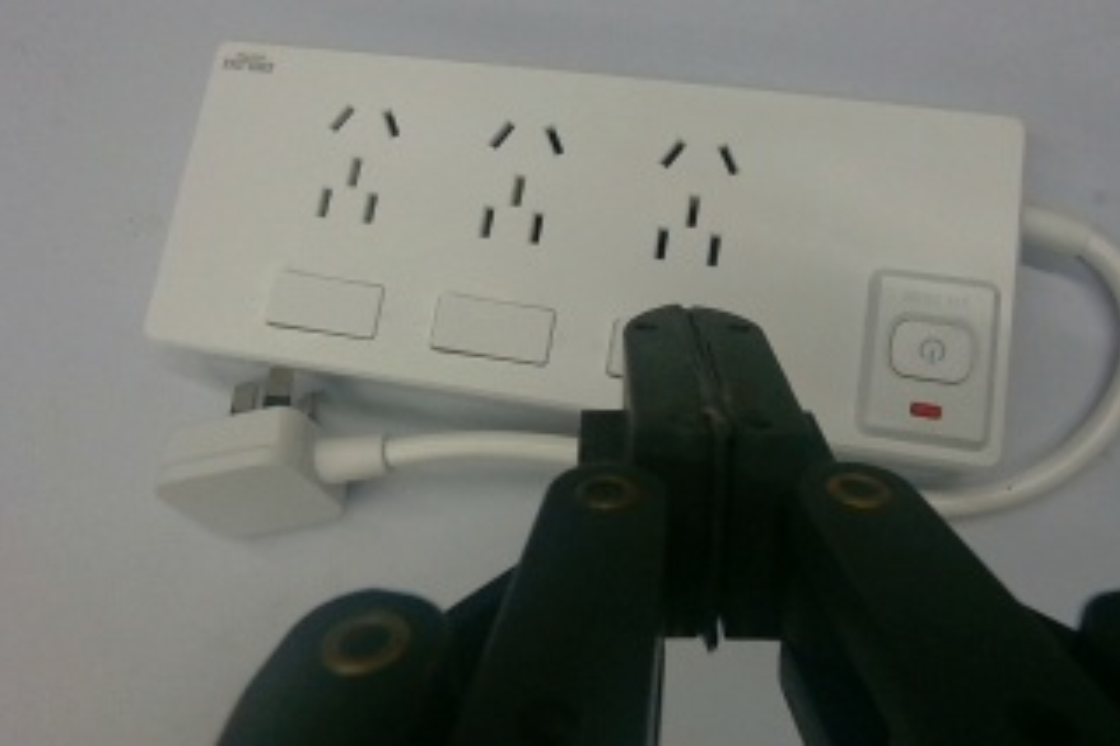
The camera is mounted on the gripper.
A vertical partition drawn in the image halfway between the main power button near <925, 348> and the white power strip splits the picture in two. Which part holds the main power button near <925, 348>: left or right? Right
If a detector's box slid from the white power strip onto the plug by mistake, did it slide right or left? Left
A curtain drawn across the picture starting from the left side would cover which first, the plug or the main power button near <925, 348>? The plug
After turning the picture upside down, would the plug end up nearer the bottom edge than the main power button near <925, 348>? No
